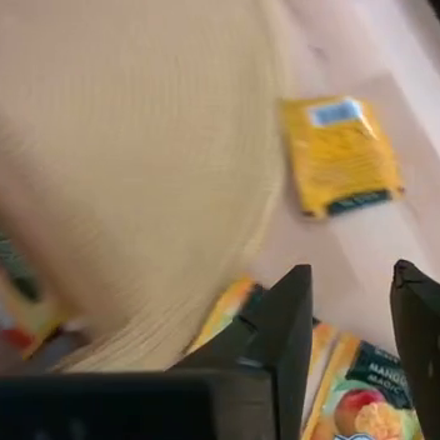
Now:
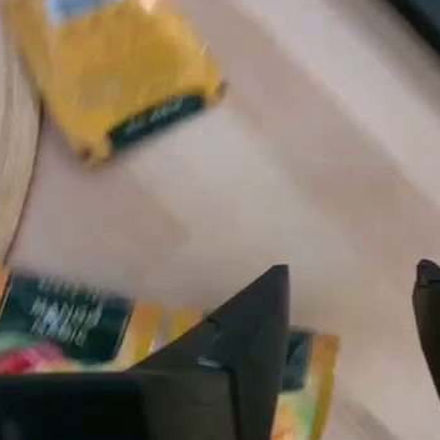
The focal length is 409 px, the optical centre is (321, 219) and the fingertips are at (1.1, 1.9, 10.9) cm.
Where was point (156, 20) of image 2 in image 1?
[372, 138]
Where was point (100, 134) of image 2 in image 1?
[321, 203]
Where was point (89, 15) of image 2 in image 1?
[333, 125]
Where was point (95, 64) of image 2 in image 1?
[329, 157]
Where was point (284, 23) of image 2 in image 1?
out of view
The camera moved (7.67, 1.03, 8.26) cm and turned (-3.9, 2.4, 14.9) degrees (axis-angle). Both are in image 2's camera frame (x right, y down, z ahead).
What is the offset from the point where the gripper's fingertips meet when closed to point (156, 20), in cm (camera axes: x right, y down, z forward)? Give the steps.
Same point in image 1: (372, 138)
Lens distortion: small
With the camera's turn undone = (372, 138) rotated by (3.9, -2.4, -14.9) degrees = (329, 101)
Parallax in x = 329 − 156 = 173 px
Pixels from centre = 329 − 321 = 8 px
Depth = (focal length × move right − pixels from centre × move ahead) / parallax = (409 × 7.67 − 8 × 8.26) / 173 = (3137.03 − 66.08) / 173 = 3070.95 / 173 = 17.8 cm
Right of the camera = (x − centre x) × depth / focal length = (156 − 321) × 17.8 / 409 = -7.2 cm
Down from the camera = (y − centre y) × depth / focal length = (20 − 219) × 17.8 / 409 = -8.7 cm
Offset = (right, down, depth) − fingertips = (-7.2, -8.7, 17.8) − (1.1, 1.9, 10.9) = (-8.3, -10.6, 6.9) cm
If I closed now, would that point be between the fingertips? no
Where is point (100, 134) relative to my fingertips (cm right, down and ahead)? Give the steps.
Same point in image 1: (321, 203)
Lens distortion: small
With the camera's turn undone = (321, 203) rotated by (3.9, -2.4, -14.9) degrees = (296, 178)
Parallax in x = 296 − 100 = 196 px
Pixels from centre = 296 − 321 = -25 px
Depth = (focal length × move right − pixels from centre × move ahead) / parallax = (409 × 7.67 − (-25) × 8.26) / 196 = (3137.03 − (-206.5)) / 196 = 3343.53 / 196 = 17.1 cm
Right of the camera = (x − centre x) × depth / focal length = (100 − 321) × 17.1 / 409 = -9.2 cm
Down from the camera = (y − centre y) × depth / focal length = (134 − 219) × 17.1 / 409 = -3.6 cm
Offset = (right, down, depth) − fingertips = (-9.2, -3.6, 17.1) − (1.1, 1.9, 10.9) = (-10.3, -5.5, 6.2) cm
If I closed now, would that point be between the fingertips? no
